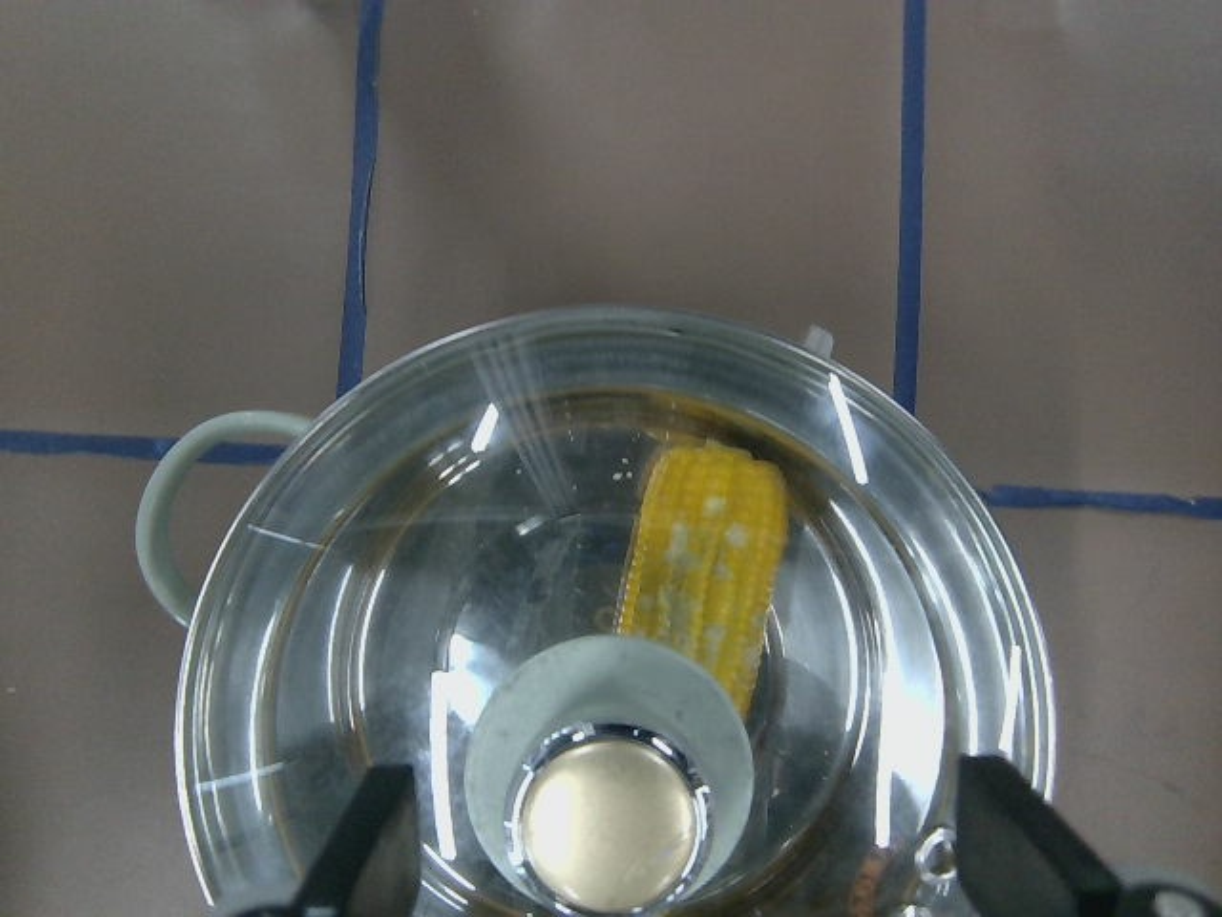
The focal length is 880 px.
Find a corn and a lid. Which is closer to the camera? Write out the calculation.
Corn: pixel (711, 533), depth ~ 28.7 cm
Lid: pixel (440, 539), depth ~ 32.0 cm
Depths: 28.7 < 32.0
Answer: corn
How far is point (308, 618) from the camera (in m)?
0.267
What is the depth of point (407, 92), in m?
0.384
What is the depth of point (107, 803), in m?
0.375
